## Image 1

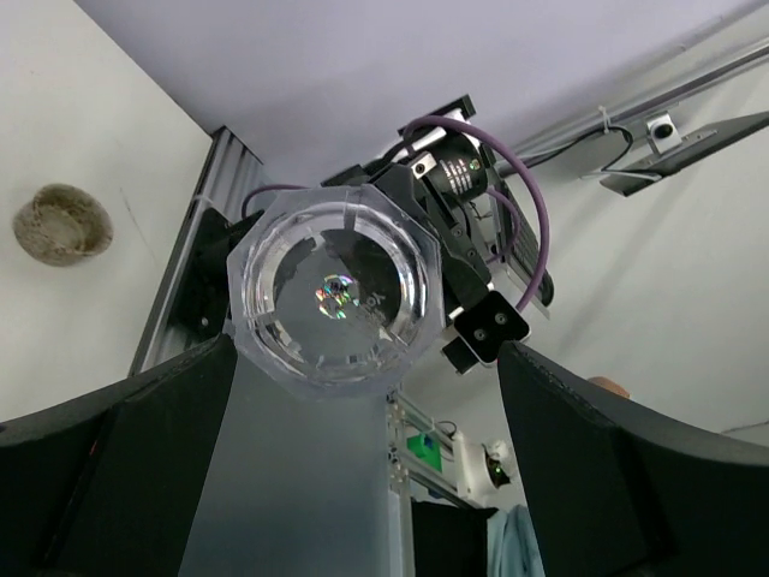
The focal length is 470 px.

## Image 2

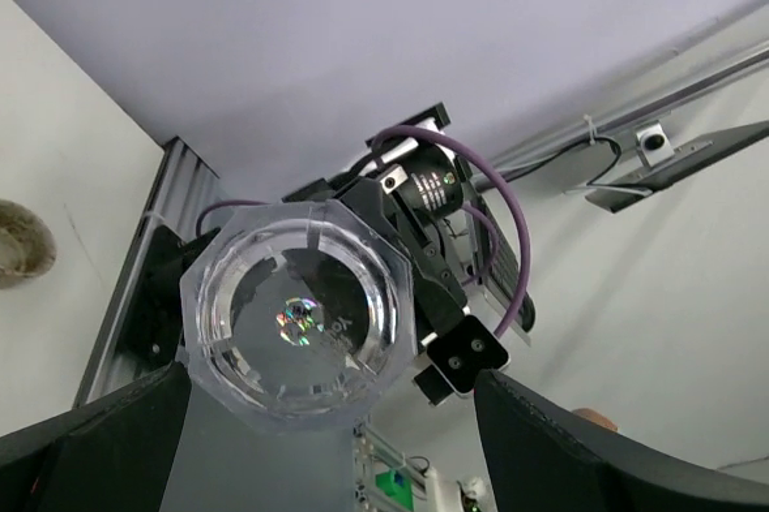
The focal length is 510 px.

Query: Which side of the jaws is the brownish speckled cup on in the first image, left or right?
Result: Left.
